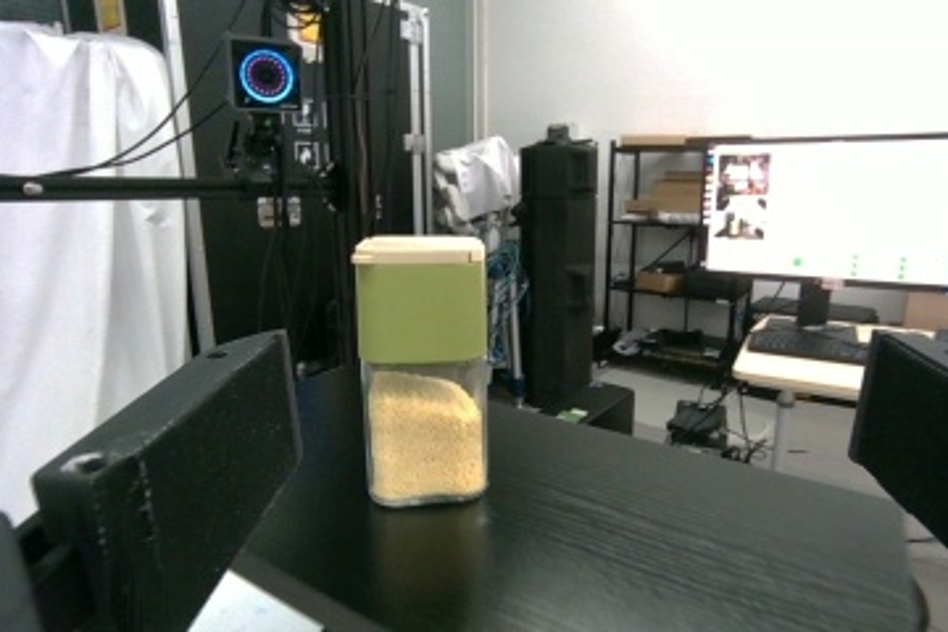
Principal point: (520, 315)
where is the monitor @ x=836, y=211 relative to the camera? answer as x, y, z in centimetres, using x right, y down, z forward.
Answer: (78.3, -25.5, 141.3)
